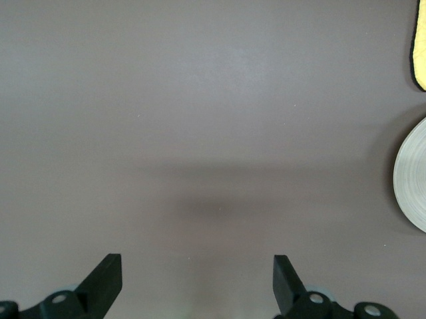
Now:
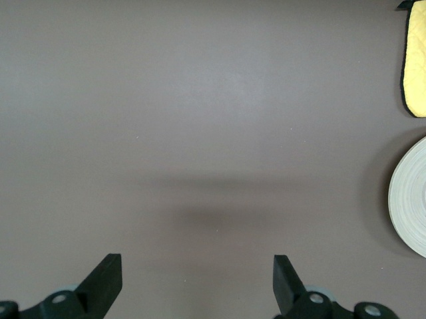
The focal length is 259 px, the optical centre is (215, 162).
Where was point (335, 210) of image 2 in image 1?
[339, 188]
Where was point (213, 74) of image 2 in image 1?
[215, 49]
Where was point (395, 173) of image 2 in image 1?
[400, 150]
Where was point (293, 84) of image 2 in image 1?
[297, 58]
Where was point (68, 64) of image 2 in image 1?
[66, 41]
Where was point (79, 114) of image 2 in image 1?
[79, 93]
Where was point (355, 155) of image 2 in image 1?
[360, 132]
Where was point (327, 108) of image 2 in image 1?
[332, 83]
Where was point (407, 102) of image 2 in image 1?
[416, 76]
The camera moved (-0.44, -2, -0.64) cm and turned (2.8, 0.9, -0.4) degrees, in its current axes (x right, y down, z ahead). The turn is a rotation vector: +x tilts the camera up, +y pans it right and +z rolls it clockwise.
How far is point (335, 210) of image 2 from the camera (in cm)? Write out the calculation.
In image 1: (339, 188)
Lens distortion: small
Without the rotation = (339, 188) rotated by (-2.8, -0.9, 0.4) degrees = (335, 201)
Parallax in y = 201 − 210 = -9 px, too small to triangulate
Estimated depth ≈ 57.0 cm
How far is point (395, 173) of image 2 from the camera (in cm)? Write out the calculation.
In image 1: (400, 150)
Lens distortion: small
Without the rotation = (400, 150) rotated by (-2.8, -0.9, 0.4) degrees = (394, 164)
Parallax in y = 164 − 173 = -9 px, too small to triangulate
Estimated depth ≈ 52.7 cm
